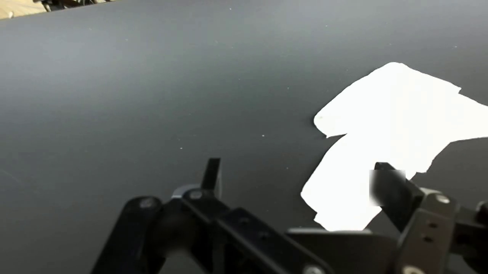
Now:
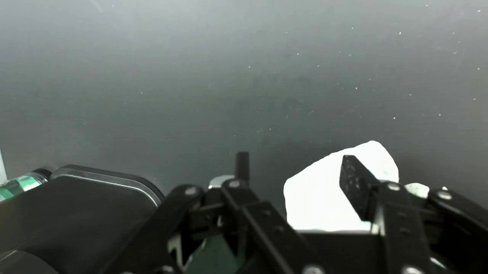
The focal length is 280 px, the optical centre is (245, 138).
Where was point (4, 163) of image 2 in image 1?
out of view
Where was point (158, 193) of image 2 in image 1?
out of view
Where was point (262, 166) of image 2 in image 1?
out of view
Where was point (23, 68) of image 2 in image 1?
out of view
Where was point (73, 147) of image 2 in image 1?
out of view
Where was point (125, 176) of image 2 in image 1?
out of view
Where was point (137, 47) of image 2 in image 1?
[68, 209]
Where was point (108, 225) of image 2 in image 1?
out of view
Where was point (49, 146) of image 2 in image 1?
out of view
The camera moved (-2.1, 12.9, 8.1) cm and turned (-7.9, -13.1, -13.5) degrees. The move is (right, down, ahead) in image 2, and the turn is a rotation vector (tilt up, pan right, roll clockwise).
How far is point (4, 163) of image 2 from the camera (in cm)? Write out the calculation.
In image 1: out of view, so can't triangulate
Depth ≈ 59.7 cm
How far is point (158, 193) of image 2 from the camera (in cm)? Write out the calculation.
In image 1: out of view, so can't triangulate
Depth ≈ 47.9 cm
